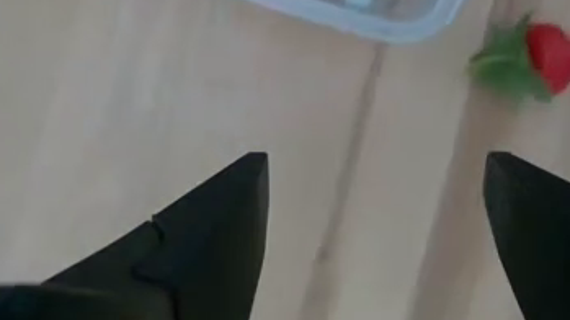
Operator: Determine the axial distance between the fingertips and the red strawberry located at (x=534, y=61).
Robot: 11.7 cm.
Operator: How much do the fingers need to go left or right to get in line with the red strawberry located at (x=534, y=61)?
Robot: Right: 7.5 cm.
